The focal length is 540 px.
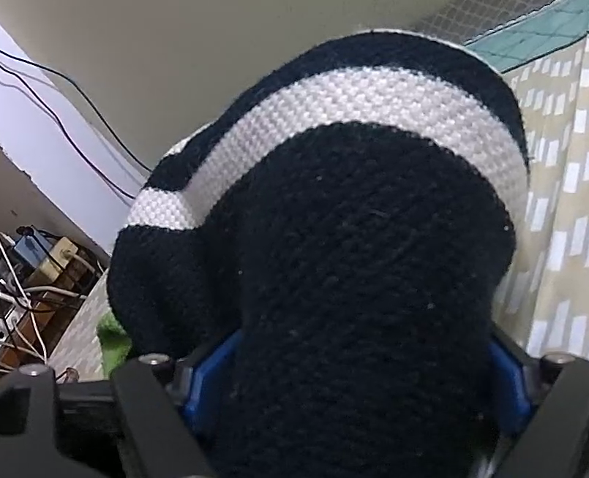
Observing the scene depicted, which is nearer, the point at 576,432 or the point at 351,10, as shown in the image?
the point at 576,432

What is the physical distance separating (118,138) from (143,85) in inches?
6.44

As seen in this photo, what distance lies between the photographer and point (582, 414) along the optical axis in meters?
0.073

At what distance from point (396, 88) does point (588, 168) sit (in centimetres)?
10.6

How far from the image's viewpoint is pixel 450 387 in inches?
4.24

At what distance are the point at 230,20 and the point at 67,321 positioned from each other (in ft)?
1.962

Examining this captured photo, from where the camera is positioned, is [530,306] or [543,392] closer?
[543,392]

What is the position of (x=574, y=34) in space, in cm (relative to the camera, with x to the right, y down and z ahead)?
(16.4, -12.1, 27.7)

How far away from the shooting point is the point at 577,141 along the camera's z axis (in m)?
0.207

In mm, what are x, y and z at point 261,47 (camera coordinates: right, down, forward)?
(-43, -229, 629)

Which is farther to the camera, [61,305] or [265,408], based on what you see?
[61,305]

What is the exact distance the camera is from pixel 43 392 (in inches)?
3.27

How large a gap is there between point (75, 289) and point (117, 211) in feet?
0.518

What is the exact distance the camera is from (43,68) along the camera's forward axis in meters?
0.868

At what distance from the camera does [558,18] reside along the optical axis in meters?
0.309

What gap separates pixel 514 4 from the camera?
38.7cm

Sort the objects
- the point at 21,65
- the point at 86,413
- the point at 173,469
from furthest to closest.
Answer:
1. the point at 21,65
2. the point at 86,413
3. the point at 173,469

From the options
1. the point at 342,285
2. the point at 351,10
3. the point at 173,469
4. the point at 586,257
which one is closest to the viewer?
the point at 173,469

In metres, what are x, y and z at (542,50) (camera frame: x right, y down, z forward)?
(0.150, -0.115, 0.294)

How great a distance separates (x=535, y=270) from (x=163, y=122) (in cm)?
73.2

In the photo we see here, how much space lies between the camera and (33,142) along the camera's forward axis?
2.836 ft

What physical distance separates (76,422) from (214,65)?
654 millimetres

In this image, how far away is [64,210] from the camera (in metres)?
0.886
